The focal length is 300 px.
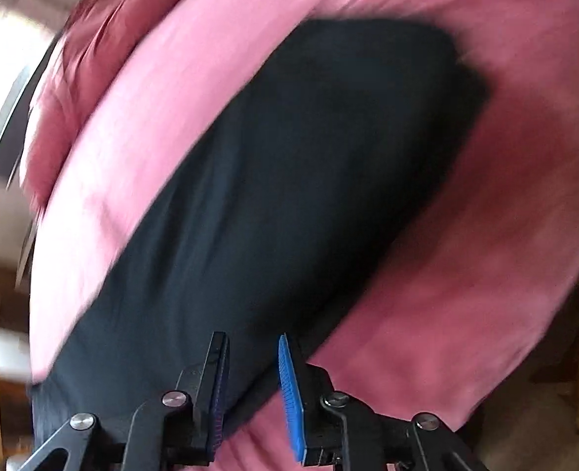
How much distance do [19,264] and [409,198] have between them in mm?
2237

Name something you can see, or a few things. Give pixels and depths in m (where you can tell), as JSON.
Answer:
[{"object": "pants", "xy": [302, 173]}, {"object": "bed", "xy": [500, 211], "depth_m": 0.114}]

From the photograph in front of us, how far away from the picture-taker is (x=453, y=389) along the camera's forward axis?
100 mm

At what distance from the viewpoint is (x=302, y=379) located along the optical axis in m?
0.085

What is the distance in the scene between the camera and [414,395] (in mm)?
108

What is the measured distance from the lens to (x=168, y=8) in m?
0.841

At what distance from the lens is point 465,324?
108 millimetres

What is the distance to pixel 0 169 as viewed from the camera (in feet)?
3.872

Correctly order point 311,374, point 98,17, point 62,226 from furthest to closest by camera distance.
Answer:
point 98,17
point 62,226
point 311,374

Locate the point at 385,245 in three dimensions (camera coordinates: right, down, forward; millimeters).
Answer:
(46, 4, 142)

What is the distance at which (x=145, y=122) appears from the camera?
15.86 inches

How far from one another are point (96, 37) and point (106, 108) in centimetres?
46.5

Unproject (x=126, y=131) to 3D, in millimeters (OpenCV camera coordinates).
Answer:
(-279, -190, 458)

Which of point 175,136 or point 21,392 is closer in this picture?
point 175,136

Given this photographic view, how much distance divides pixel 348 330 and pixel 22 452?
5.584 feet

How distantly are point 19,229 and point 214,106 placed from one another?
2.019 metres

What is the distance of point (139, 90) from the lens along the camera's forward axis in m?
0.519
